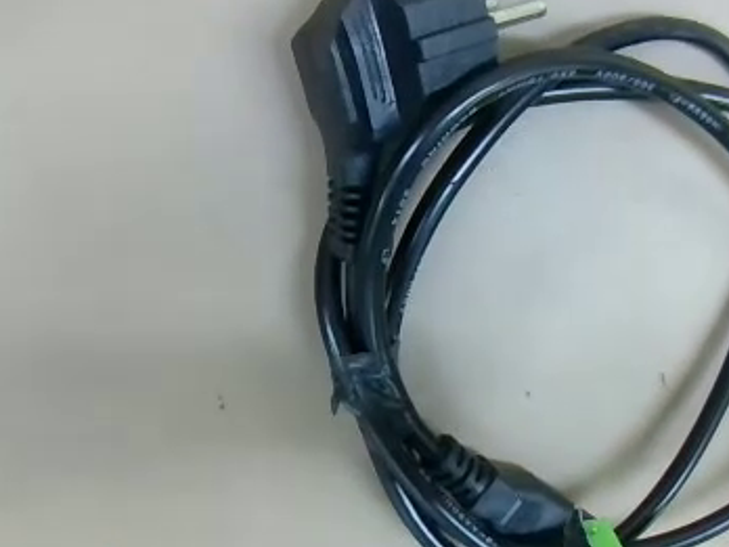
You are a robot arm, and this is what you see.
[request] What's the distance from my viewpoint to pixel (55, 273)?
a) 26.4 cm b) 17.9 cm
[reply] b
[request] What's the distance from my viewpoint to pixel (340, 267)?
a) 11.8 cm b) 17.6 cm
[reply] b
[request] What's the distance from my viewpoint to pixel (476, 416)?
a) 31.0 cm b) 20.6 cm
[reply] b
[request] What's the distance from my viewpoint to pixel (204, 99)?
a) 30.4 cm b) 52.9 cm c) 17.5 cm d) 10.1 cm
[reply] c
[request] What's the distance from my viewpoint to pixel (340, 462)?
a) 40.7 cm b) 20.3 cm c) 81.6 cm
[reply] b
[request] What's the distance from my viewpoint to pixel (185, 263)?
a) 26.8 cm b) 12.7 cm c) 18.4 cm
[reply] c
